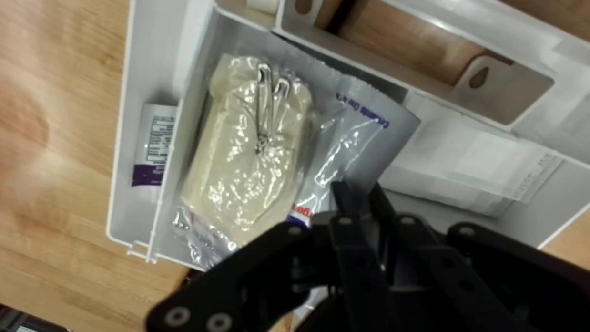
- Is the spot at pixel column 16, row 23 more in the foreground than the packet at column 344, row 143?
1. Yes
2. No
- 2
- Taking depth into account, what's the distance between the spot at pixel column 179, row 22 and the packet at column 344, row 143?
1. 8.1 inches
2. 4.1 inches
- 2
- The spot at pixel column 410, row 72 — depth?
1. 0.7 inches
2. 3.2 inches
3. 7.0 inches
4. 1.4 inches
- 3
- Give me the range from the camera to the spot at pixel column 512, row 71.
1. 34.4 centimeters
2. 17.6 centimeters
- 2
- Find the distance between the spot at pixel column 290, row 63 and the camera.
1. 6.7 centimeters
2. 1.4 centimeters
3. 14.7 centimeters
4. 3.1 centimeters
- 3
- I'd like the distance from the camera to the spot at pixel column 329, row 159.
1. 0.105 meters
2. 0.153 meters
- 2
